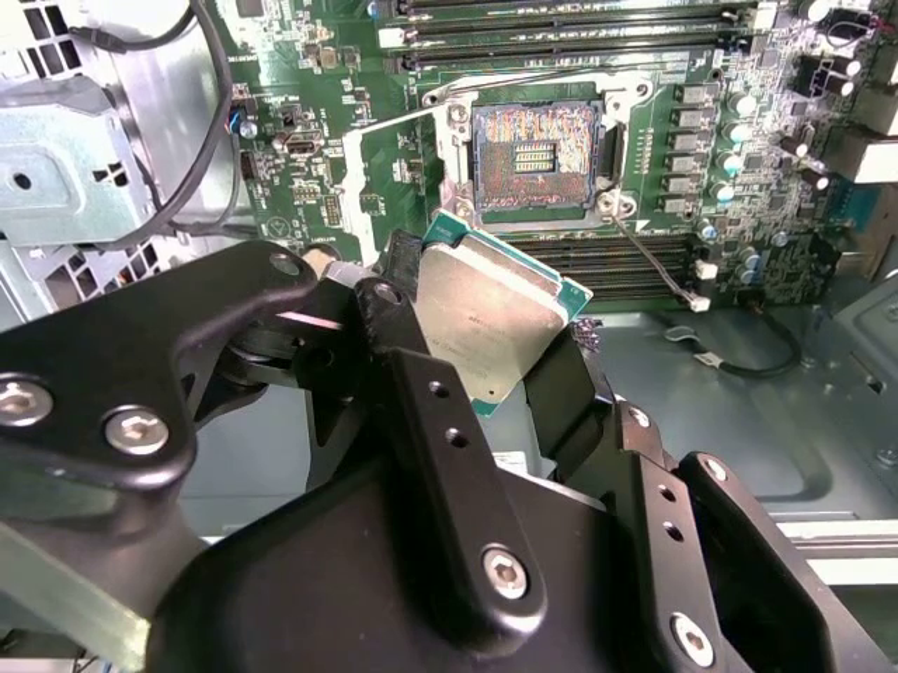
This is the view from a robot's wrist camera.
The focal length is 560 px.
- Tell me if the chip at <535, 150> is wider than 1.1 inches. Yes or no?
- Yes.
